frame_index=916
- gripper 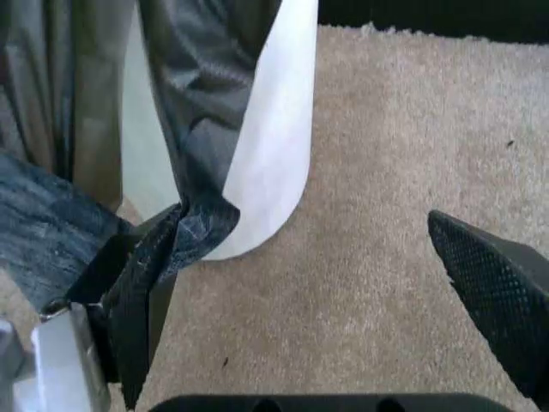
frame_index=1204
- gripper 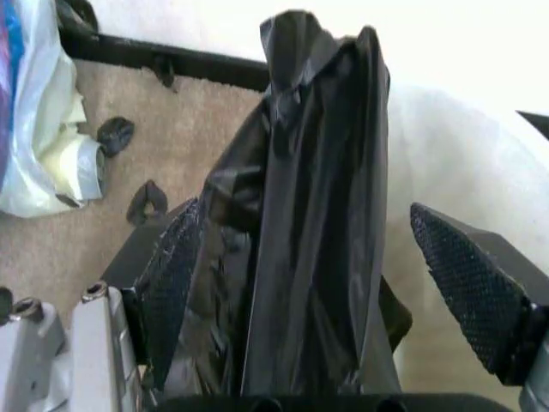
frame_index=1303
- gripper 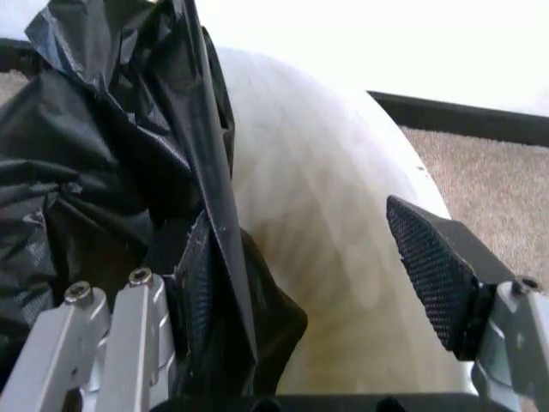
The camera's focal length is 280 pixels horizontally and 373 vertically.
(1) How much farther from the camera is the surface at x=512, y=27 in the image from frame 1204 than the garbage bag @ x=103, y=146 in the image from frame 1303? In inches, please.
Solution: 8.6
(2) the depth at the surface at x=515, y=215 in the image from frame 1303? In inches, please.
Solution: 18.5
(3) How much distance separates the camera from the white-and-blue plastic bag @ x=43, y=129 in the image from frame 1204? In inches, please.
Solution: 16.1
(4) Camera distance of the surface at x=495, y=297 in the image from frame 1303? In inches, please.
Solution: 3.2
